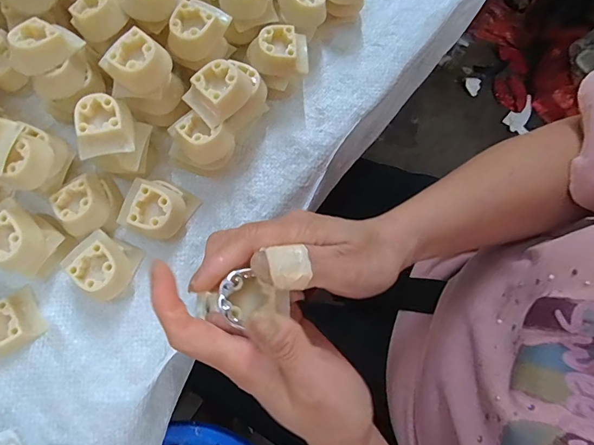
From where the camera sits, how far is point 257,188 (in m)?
0.318

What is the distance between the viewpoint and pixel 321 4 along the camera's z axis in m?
0.310

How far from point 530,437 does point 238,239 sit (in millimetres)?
186

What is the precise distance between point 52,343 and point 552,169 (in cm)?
37.5

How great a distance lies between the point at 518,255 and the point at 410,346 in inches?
5.04

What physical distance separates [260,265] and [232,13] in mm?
219

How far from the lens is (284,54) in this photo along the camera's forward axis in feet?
0.959

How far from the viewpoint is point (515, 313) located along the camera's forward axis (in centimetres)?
28.0

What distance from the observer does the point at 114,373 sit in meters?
0.274

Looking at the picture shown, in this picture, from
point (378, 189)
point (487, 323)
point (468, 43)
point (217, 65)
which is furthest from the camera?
point (468, 43)

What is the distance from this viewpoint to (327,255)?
213 mm

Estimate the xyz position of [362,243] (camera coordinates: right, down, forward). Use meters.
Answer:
(0.035, 0.011, 0.224)

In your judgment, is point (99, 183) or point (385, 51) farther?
point (385, 51)

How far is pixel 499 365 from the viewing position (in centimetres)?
27.1

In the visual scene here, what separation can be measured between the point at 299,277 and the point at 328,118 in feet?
0.606

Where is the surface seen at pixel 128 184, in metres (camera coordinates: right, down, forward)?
(-0.141, -0.032, 0.311)

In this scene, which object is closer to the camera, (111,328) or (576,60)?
(111,328)

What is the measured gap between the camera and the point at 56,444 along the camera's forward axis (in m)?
0.258

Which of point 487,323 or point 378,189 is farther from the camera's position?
point 378,189

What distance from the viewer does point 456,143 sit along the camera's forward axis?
1.148 metres

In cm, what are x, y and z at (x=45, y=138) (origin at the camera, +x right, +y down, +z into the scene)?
(-18.0, -6.0, 25.9)

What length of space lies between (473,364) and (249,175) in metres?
0.213

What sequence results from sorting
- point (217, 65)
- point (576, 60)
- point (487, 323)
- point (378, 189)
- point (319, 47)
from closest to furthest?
point (217, 65) < point (487, 323) < point (319, 47) < point (378, 189) < point (576, 60)
